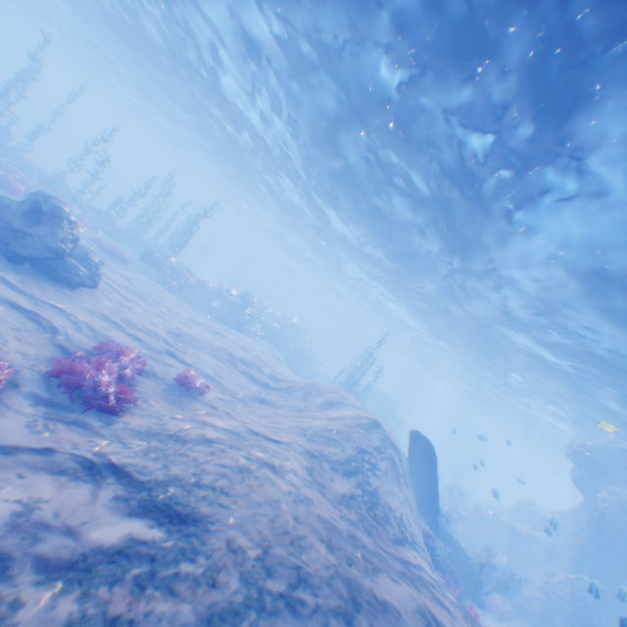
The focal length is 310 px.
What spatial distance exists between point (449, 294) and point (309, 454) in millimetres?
17682

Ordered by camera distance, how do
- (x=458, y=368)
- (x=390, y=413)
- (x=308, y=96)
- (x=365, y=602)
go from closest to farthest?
1. (x=365, y=602)
2. (x=308, y=96)
3. (x=390, y=413)
4. (x=458, y=368)

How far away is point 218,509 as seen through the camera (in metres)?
4.86

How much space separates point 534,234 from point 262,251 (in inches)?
2755

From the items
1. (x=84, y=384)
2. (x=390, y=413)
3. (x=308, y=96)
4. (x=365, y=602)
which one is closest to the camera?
(x=365, y=602)

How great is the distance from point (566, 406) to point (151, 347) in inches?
1180

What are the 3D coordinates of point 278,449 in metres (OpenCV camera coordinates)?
(-0.89, 3.47, 8.01)

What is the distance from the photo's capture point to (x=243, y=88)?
18.0 m

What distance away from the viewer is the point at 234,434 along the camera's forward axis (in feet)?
24.9

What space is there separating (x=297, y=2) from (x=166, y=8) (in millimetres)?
10762

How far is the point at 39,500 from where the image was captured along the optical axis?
396 cm

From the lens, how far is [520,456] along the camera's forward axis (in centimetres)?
6756

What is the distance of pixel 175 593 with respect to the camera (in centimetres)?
348

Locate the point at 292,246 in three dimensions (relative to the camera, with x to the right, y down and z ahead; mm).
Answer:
(-3131, -9974, 46594)

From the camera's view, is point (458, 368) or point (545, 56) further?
point (458, 368)

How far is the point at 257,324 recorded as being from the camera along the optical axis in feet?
96.0

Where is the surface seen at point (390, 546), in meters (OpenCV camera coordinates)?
(1.67, 5.04, 6.79)

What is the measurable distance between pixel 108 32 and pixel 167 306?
80.3 ft

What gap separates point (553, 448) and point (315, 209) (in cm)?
4273

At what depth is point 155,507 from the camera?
14.8ft

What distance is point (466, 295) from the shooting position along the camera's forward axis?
20.6 meters

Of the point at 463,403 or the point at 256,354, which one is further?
the point at 463,403

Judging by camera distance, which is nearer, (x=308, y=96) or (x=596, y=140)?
(x=596, y=140)
